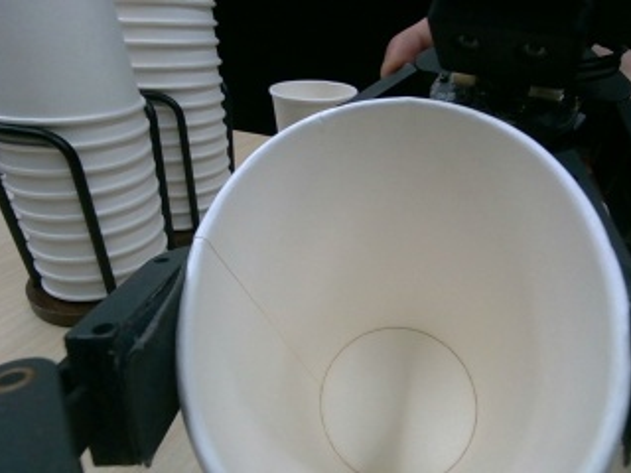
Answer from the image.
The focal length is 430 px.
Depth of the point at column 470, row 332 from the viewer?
~11.3 centimetres

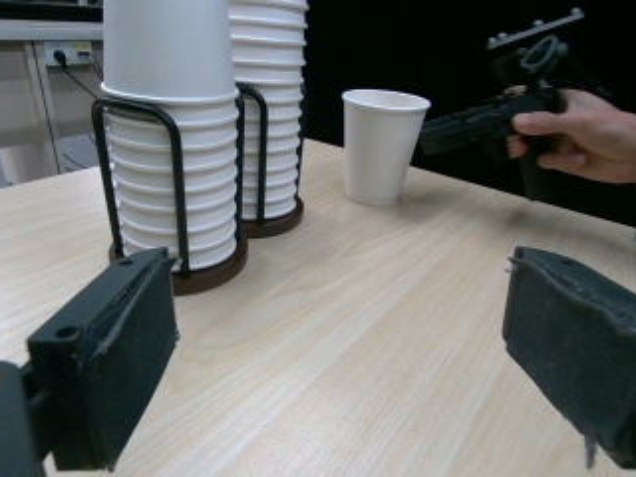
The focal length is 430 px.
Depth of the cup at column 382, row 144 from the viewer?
~43.1 centimetres

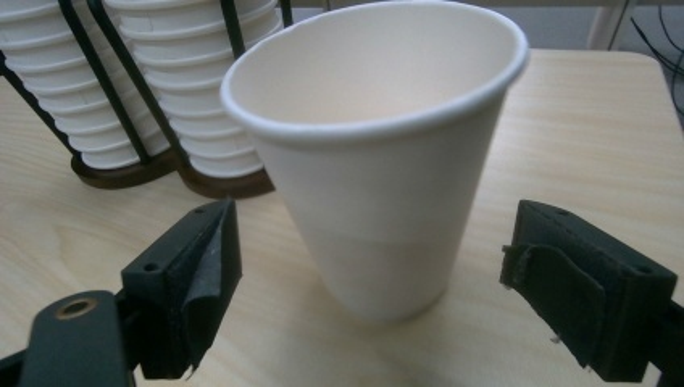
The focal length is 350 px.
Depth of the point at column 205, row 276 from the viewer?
~7.2 centimetres

